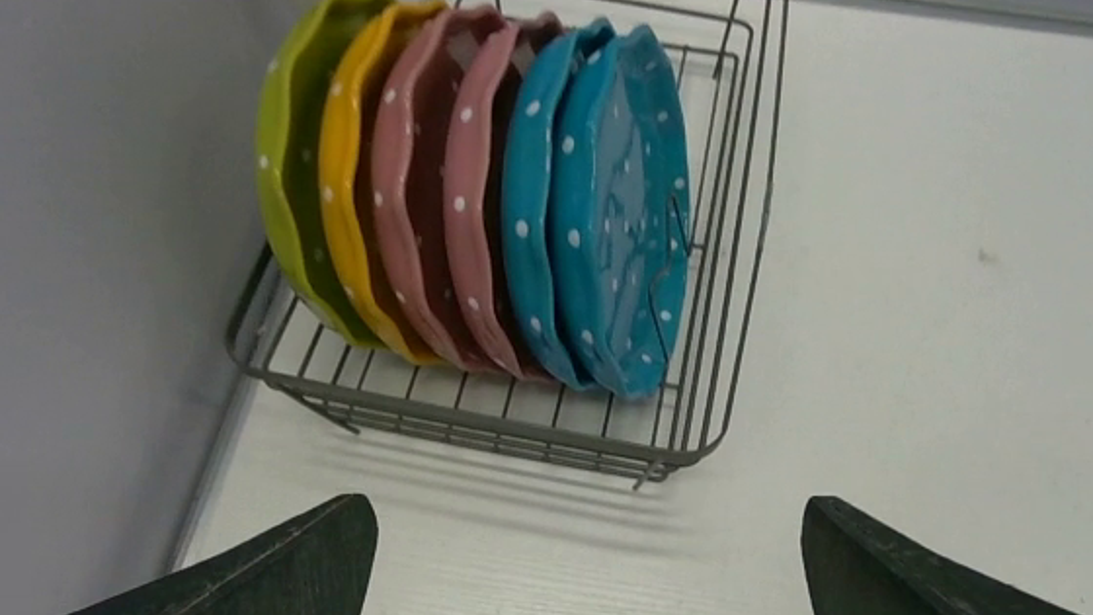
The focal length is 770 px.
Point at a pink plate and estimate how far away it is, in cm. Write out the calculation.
Pixel: (418, 96)
Edges: (430, 347), (440, 13)
Size in pixels = sqrt((440 - 430)^2 + (347 - 13)^2) = 334 px
Real size: about 15.7 cm
Distance from the camera = focal length * real size / size in pixels = 770 * 15.7 / 334 = 36.2 cm
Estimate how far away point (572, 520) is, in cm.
45.0
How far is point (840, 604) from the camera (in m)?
0.125
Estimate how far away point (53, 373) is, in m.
0.359
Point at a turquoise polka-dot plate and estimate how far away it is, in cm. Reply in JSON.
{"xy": [527, 159], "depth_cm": 32.8}
